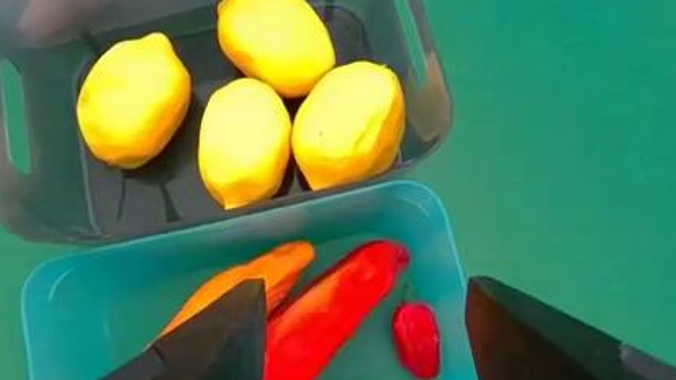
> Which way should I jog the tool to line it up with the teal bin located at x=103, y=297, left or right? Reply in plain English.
Left, no doubt.
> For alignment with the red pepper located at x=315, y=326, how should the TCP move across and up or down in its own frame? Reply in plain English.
The gripper should go 1 cm to the left and 8 cm down.
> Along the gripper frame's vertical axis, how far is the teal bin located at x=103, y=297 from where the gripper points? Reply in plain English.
The up/down offset of the teal bin located at x=103, y=297 from the tool axis, in the gripper frame, is 9 cm down.
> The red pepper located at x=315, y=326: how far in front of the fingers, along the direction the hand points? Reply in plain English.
Something like 12 cm.
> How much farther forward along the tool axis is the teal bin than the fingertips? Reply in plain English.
16 cm ahead.
